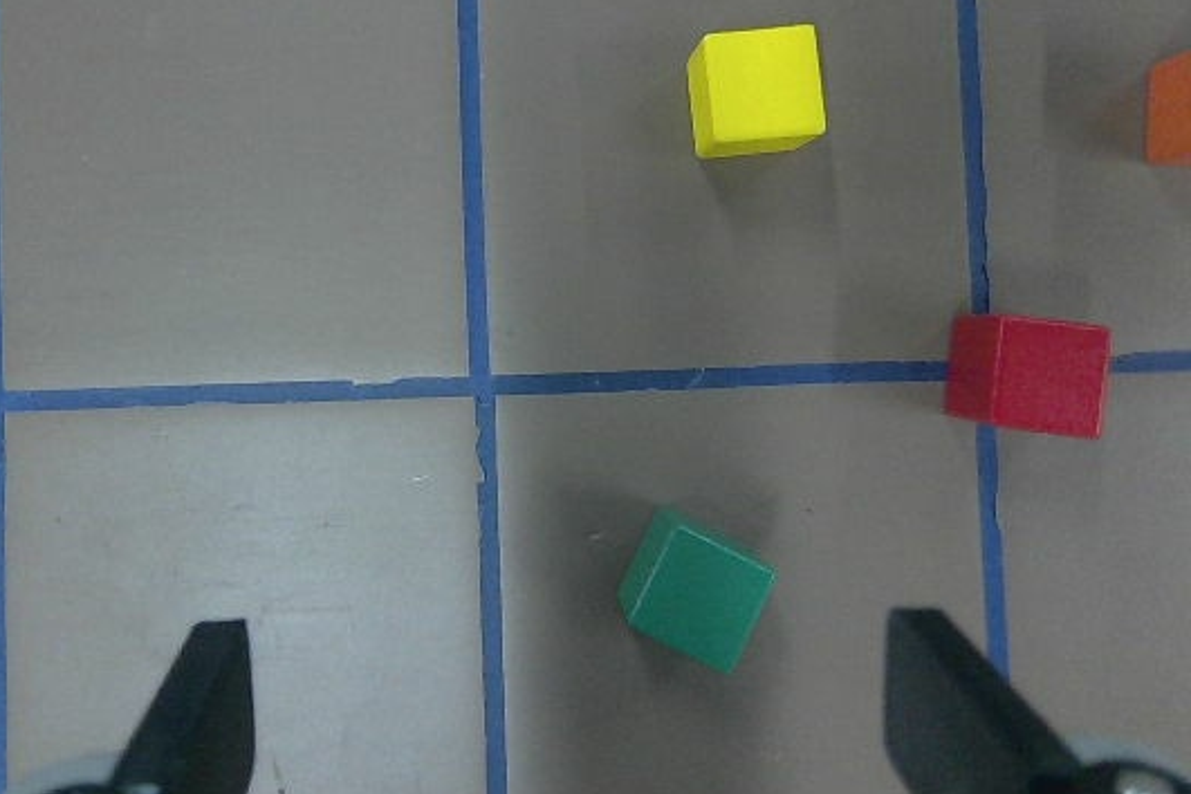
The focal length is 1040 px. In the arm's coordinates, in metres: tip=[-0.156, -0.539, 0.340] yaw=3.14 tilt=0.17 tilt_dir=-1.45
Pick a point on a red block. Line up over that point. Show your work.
Red block: at (1028, 373)
Where the gripper would land: (521, 426)
Error right in the picture ≈ 0.218 m
Error up in the picture ≈ 0.024 m
Picture right, in the arm's axes = (cos(yaw), sin(yaw)) = (cos(3.14), sin(3.14)) = (-1.000, 0.002)
Picture up, in the arm's axes = (-sin(yaw), cos(yaw)) = (-0.002, -1.000)
Move = error right * picture right + error up * picture up = 0.218 * (-1.000, 0.002) + 0.024 * (-0.002, -1.000) = (-0.218, -0.024) m
Target = tip + move = (-0.156, -0.539) + (-0.218, -0.024) = (-0.374, -0.563) m
Distance to move = sqrt((-0.218)^2 + (-0.024)^2) = 0.219 m
Lined up to begin with (within 0.02 m)? 0.219 >= 0.02, so no
